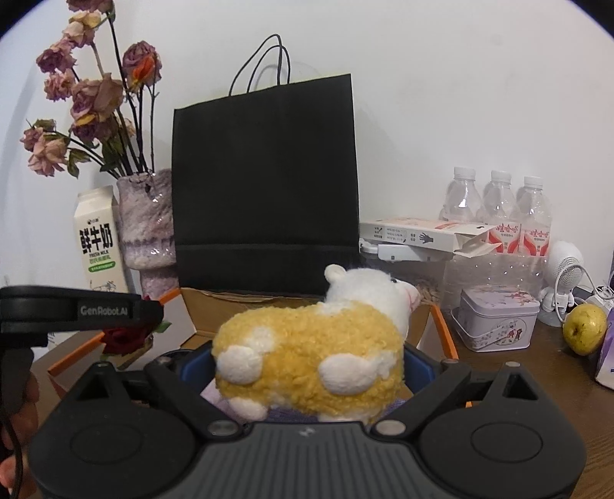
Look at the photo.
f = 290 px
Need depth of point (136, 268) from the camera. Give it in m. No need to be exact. About 0.39 meters.
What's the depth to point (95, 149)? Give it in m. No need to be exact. About 0.37 meters.
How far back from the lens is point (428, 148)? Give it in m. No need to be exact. About 0.37 meters.
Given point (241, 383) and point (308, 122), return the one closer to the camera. Point (241, 383).
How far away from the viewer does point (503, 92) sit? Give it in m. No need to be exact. About 0.30 meters.
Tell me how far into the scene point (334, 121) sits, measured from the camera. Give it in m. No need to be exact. About 0.28 meters.
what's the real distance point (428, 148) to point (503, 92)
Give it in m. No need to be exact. About 0.18 meters.
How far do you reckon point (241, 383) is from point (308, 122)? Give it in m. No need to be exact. About 0.28 meters.
